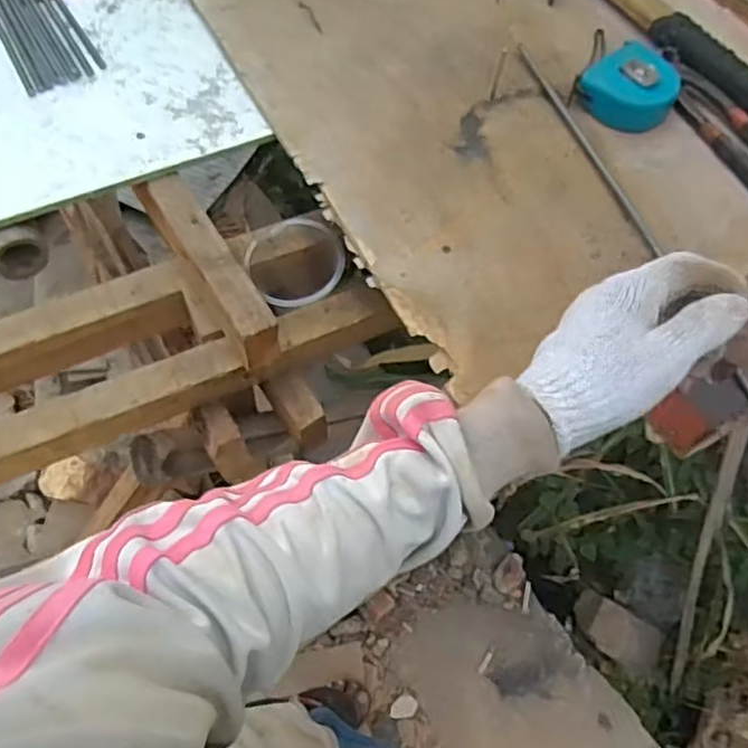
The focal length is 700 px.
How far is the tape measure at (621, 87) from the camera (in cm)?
65.3
